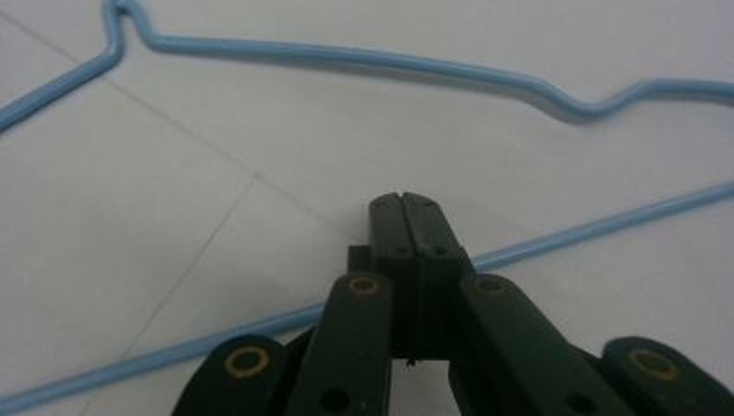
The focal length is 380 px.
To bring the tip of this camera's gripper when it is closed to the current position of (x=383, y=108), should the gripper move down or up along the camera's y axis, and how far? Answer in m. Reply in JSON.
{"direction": "up", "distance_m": 0.039}

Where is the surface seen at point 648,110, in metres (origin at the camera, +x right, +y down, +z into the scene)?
(0.094, -0.033, 0.125)

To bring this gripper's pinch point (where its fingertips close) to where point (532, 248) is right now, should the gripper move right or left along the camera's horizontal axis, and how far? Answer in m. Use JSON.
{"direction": "right", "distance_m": 0.041}

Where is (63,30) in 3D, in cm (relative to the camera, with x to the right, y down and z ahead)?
(-10.1, -5.9, 12.5)

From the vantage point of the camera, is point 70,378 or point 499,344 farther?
point 70,378

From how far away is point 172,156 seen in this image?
117 mm

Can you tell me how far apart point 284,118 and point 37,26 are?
0.09m

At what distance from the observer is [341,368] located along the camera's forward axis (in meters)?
0.05

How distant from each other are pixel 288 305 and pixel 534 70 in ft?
0.36

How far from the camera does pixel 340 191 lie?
11.6cm

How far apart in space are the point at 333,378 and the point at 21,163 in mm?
127

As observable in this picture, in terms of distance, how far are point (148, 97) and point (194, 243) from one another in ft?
0.17

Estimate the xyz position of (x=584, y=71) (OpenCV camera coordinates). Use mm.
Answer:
(74, -46, 127)

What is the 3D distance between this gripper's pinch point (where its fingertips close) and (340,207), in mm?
18

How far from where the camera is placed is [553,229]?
0.379ft

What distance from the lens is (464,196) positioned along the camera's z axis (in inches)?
4.60

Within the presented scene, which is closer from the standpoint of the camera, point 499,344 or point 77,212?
point 499,344

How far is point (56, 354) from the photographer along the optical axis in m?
0.10

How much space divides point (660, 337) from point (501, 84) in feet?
0.30

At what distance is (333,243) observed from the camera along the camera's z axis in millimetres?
113

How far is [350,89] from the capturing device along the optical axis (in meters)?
0.12

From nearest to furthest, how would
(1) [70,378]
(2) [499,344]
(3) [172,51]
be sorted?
(2) [499,344], (1) [70,378], (3) [172,51]

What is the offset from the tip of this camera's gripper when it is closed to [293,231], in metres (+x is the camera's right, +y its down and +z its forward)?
(-0.031, 0.001, 0.001)

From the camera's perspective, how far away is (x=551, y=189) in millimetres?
118

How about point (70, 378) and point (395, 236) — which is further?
point (70, 378)

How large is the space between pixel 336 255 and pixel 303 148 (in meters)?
0.04

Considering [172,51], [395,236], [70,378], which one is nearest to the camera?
[395,236]
